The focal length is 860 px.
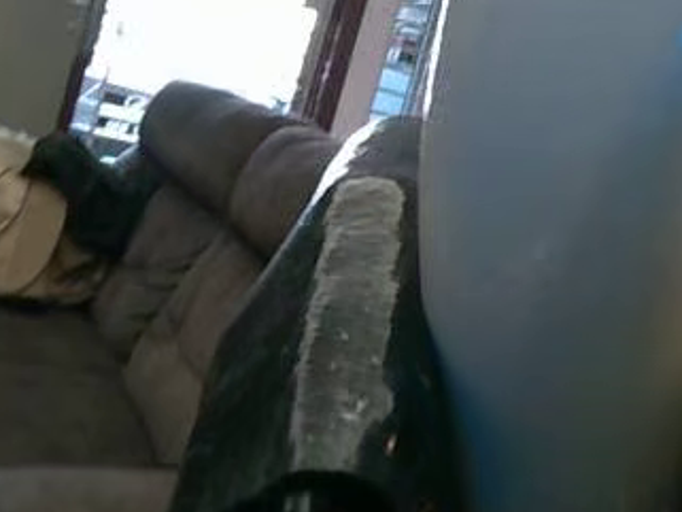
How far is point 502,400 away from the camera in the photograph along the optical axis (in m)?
0.060

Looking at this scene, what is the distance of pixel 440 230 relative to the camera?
0.059 m

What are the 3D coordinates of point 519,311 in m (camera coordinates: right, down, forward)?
(0.012, 0.004, 0.057)

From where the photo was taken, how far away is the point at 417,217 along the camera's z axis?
0.065 metres

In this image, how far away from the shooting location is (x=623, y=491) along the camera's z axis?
2.42 inches

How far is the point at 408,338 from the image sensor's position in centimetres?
6.0

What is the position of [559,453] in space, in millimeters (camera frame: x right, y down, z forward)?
(15, 13, 60)

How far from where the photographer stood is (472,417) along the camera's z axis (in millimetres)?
61

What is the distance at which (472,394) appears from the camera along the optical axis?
0.061 metres

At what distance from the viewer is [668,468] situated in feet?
0.200

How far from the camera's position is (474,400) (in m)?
0.061
